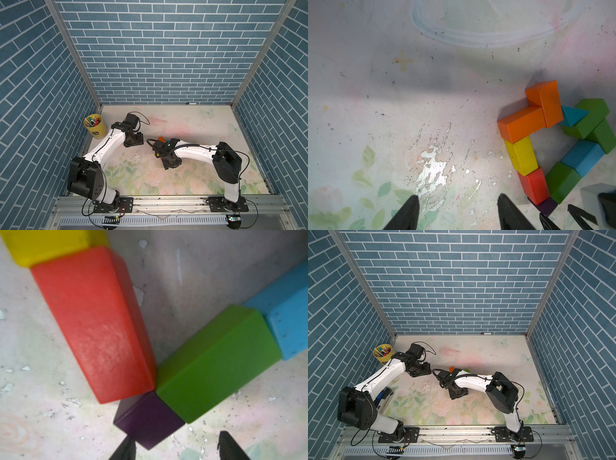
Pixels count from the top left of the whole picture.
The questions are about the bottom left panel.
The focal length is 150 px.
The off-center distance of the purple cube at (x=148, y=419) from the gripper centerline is 14 millimetres left.
